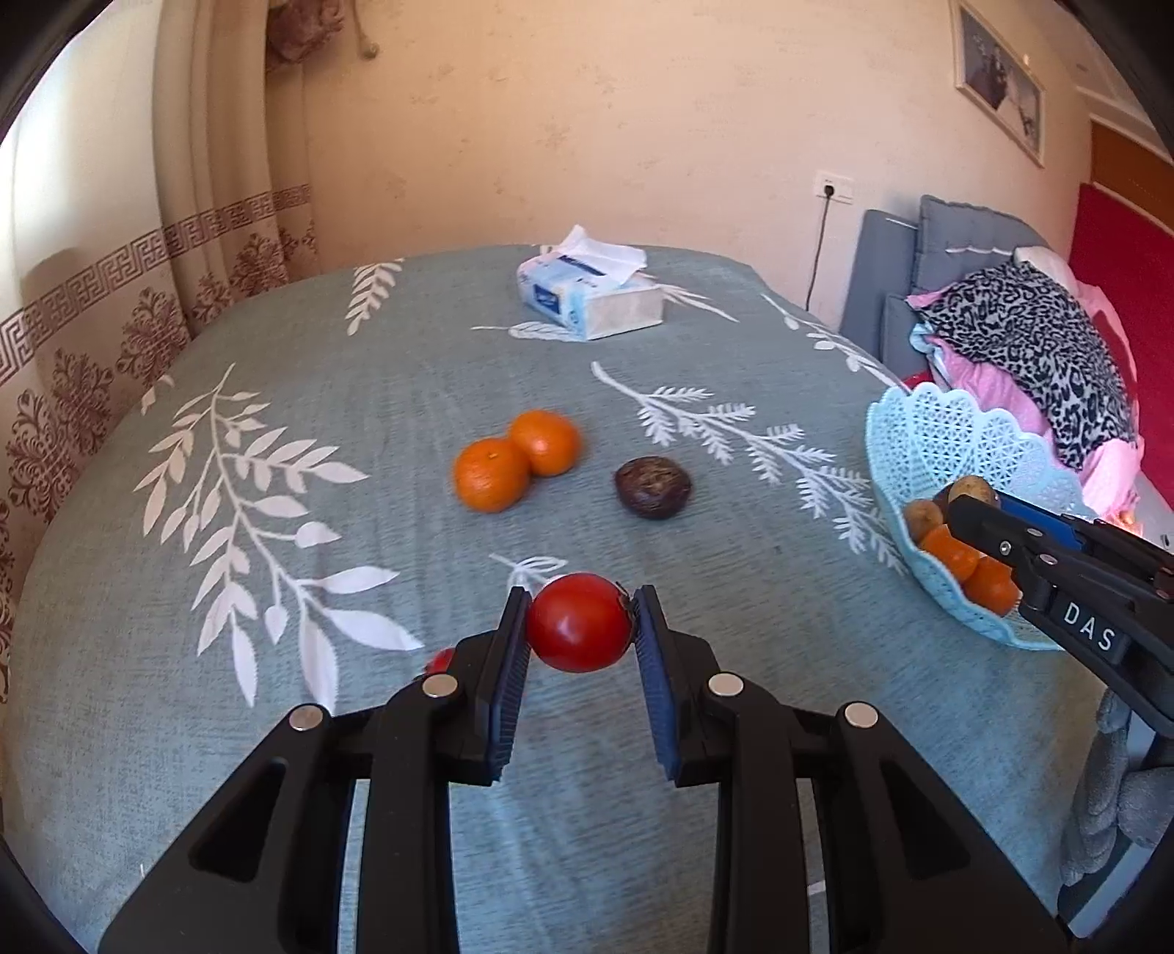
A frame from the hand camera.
For a two-finger grasp, how wide is the red tomato at pixel 580,621? In millimeters, please. Around 26 millimeters.
Which sits closer to the camera, the red tomato at pixel 580,621 or the light blue lattice basket, in this frame? The red tomato.
Tell me how far it is between the red tomato at pixel 580,621 and the light blue lattice basket at pixel 927,439. In millimeters, please. Around 307 millimeters.
